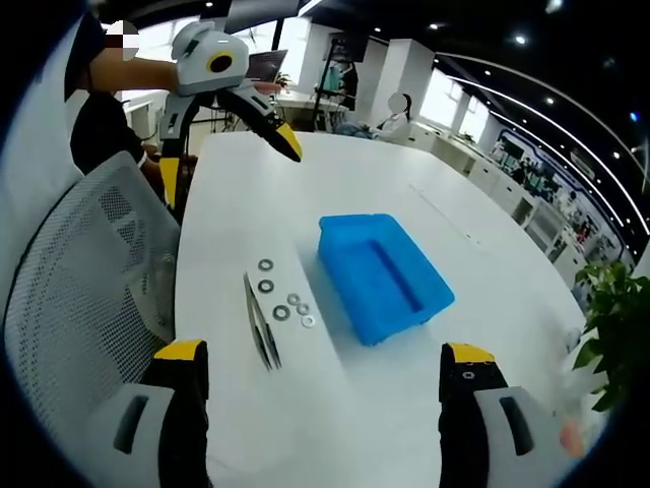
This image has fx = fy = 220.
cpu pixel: can't see any cpu
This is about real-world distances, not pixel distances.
point x=328, y=419 to point x=480, y=311 dist: 11.6 in
point x=164, y=330 to point x=254, y=332 straight line: 5.1 in
which nearer point x=195, y=268 vs the metal tweezers: the metal tweezers
3D dist the blue container located at x=385, y=276 to point x=464, y=269: 7.6 in
